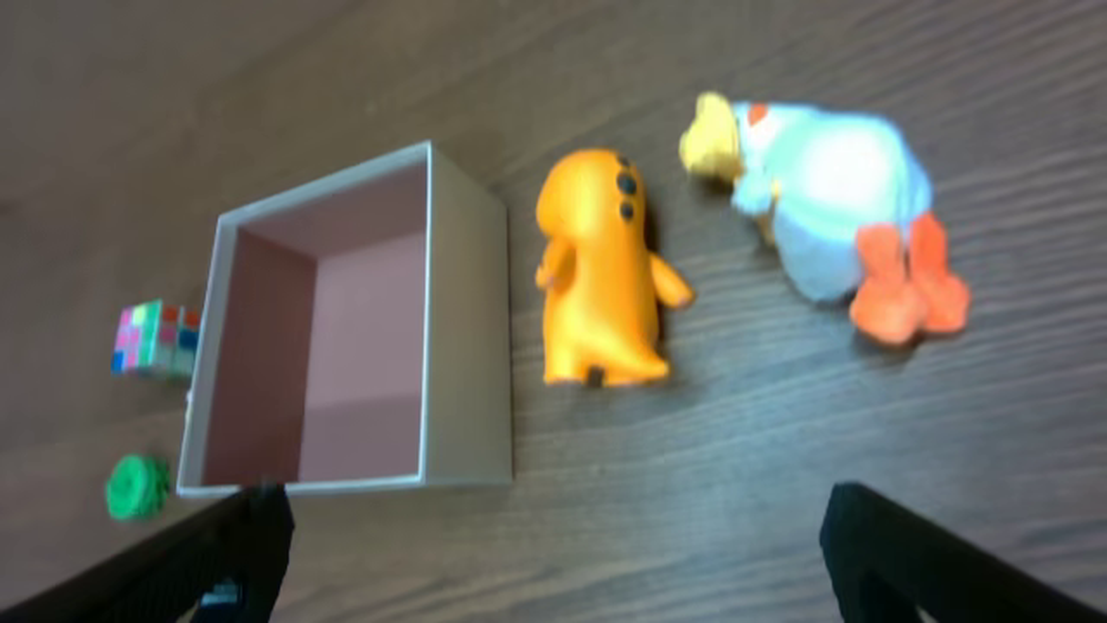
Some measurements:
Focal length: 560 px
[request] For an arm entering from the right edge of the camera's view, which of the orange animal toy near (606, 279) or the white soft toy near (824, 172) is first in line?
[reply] The white soft toy.
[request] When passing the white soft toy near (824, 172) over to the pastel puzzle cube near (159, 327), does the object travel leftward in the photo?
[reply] Yes.
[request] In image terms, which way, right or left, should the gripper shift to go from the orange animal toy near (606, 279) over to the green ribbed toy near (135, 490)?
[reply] Left.
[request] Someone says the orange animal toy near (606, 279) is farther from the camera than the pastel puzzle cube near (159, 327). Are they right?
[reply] No.
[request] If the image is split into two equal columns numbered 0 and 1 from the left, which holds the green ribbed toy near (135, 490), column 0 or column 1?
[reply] Column 0.
